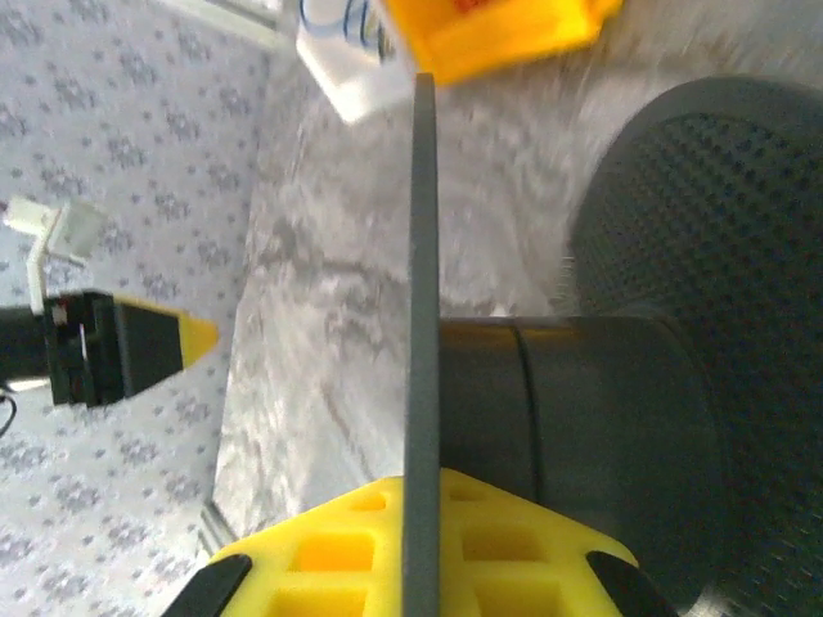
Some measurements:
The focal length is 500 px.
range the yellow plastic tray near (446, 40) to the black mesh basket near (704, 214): 18.8 cm
